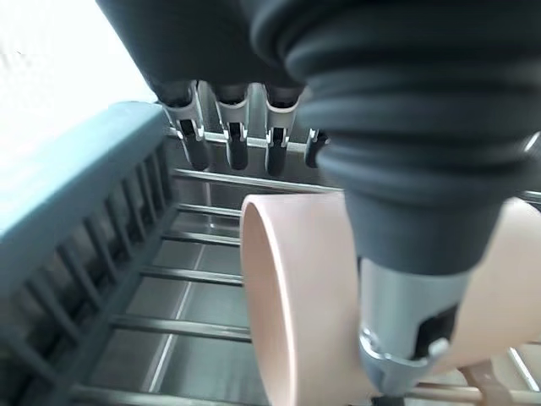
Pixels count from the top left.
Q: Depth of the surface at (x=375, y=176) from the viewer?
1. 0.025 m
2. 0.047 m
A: 2.
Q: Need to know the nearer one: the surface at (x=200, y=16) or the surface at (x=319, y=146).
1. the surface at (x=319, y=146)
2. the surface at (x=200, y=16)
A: 2.
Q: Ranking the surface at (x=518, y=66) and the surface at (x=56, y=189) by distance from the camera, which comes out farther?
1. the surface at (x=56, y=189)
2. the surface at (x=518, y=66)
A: 1.
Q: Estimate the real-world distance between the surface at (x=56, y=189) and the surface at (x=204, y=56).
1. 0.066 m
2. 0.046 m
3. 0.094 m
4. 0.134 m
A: 1.
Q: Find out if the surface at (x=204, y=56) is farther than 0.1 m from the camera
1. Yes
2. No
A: 2.
